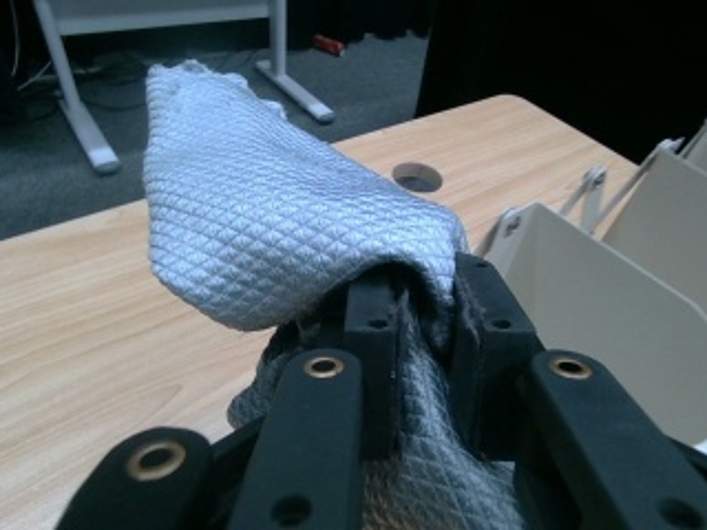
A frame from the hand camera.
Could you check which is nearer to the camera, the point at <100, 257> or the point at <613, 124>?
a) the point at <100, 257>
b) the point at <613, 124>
a
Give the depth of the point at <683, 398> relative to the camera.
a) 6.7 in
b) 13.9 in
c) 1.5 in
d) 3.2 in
a
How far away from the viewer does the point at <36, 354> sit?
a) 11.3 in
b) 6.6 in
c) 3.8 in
a
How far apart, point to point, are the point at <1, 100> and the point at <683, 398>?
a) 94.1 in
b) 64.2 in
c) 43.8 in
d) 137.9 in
b
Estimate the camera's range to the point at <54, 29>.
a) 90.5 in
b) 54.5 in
b
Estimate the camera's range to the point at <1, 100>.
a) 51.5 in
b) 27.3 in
a
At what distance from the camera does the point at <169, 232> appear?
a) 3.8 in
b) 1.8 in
a
